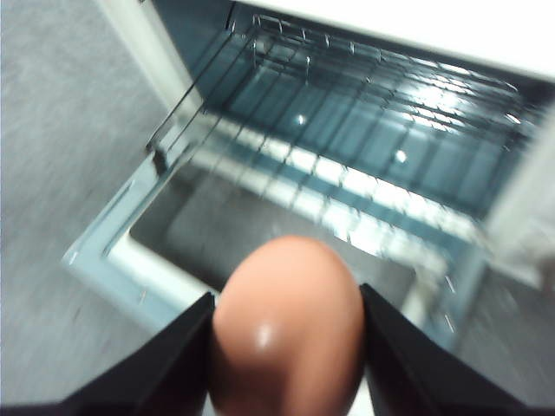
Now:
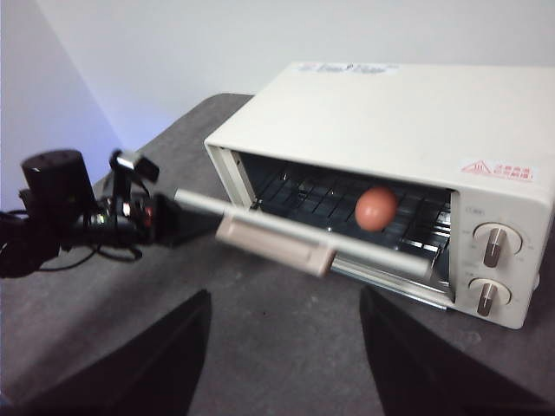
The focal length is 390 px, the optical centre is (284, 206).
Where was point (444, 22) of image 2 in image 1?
out of view
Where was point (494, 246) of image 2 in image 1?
out of view
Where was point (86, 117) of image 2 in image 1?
out of view
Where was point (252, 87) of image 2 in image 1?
out of view
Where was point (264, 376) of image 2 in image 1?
hidden
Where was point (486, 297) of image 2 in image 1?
out of view
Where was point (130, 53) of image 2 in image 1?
out of view
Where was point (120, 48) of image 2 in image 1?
out of view
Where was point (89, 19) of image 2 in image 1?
out of view
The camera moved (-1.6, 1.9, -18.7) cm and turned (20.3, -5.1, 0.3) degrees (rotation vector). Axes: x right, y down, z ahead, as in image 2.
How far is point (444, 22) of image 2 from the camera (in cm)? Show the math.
Same point in image 1: out of view, so can't triangulate
Depth by eye ≈ 65.0 cm
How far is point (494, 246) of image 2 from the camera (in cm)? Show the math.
Same point in image 1: out of view, so can't triangulate
Depth by eye ≈ 31.1 cm
